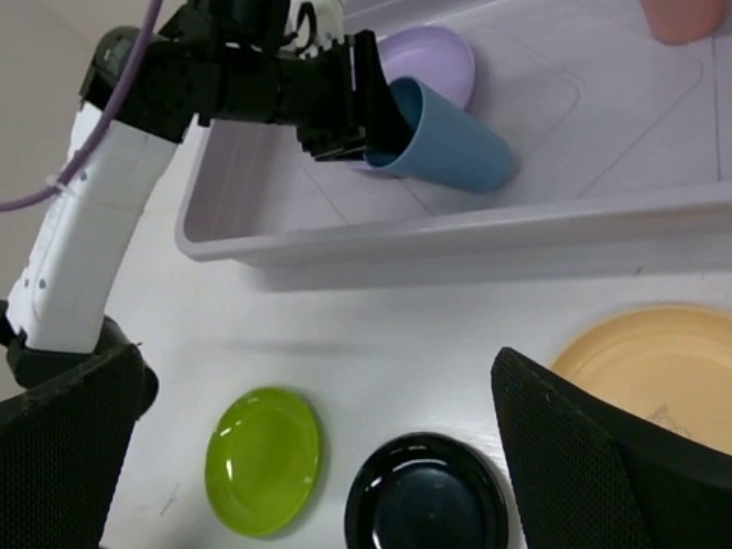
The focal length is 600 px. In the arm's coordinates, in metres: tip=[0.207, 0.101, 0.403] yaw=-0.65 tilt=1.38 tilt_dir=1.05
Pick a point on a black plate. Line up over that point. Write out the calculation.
Black plate: pixel (425, 507)
Where the gripper would land: (623, 509)
Gap right in the image ≈ -0.158 m
Gap up in the image ≈ 0.011 m
Image right, in the arm's axes = (cos(yaw), sin(yaw)) = (cos(-0.65), sin(-0.65)) = (0.796, -0.605)
Image up, in the arm's axes = (-sin(yaw), cos(yaw)) = (0.605, 0.796)
Move = gap right * image right + gap up * image up = -0.158 * (0.796, -0.605) + 0.011 * (0.605, 0.796) = (-0.119, 0.104) m
Target = tip + move = (0.207, 0.101) + (-0.119, 0.104) = (0.088, 0.205) m
Distance to move = sqrt((-0.119)^2 + 0.104^2) = 0.158 m
Lined up before moving (within 0.02 m)? 0.158 >= 0.02, so no
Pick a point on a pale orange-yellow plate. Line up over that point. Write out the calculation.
Pale orange-yellow plate: pixel (696, 370)
Where the gripper would land: (623, 509)
Gap right in the image ≈ 0.070 m
Gap up in the image ≈ 0.093 m
Image right, in the arm's axes = (cos(yaw), sin(yaw)) = (cos(-0.65), sin(-0.65)) = (0.796, -0.605)
Image up, in the arm's axes = (-sin(yaw), cos(yaw)) = (0.605, 0.796)
Move = gap right * image right + gap up * image up = 0.070 * (0.796, -0.605) + 0.093 * (0.605, 0.796) = (0.112, 0.032) m
Target = tip + move = (0.207, 0.101) + (0.112, 0.032) = (0.319, 0.133) m
Distance to move = sqrt(0.112^2 + 0.032^2) = 0.116 m
Lined up before moving (within 0.02 m)? 0.116 >= 0.02, so no
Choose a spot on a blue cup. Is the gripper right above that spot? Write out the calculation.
Blue cup: pixel (455, 152)
Where the gripper would land: (623, 509)
Gap right in the image ≈ -0.068 m
Gap up in the image ≈ 0.300 m
Image right, in the arm's axes = (cos(yaw), sin(yaw)) = (cos(-0.65), sin(-0.65)) = (0.796, -0.605)
Image up, in the arm's axes = (-sin(yaw), cos(yaw)) = (0.605, 0.796)
Move = gap right * image right + gap up * image up = -0.068 * (0.796, -0.605) + 0.300 * (0.605, 0.796) = (0.127, 0.280) m
Target = tip + move = (0.207, 0.101) + (0.127, 0.280) = (0.334, 0.381) m
Distance to move = sqrt(0.127^2 + 0.280^2) = 0.307 m
Lined up (within 0.02 m)? 0.307 >= 0.02, so no
